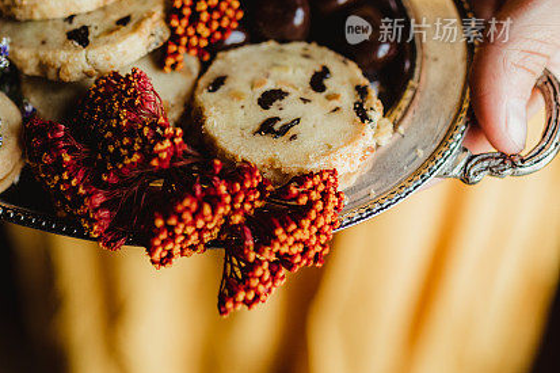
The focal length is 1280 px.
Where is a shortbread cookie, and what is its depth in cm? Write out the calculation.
Pixel: (288, 109)
Endpoints: (195, 94), (377, 124)
Span in the image = √((377 - 195)² + (124 - 94)²) = 184 px
Real span ≈ 5.5 cm
Distance = focal length · real span / span in the image = 1280 · 5.5 / 184 = 38.3 cm
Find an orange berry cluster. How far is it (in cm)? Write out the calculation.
Pixel: (179, 191)
Endpoints: (25, 124), (323, 257)
Span in the image = √((323 - 25)² + (257 - 124)²) = 326 px
Real span ≈ 9.0 cm
Distance = focal length · real span / span in the image = 1280 · 9.0 / 326 = 35.3 cm
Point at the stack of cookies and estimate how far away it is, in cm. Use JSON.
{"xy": [87, 6], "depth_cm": 40.4}
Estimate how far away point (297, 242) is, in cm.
34.5
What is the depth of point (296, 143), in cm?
37.3
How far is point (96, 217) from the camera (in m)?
0.354
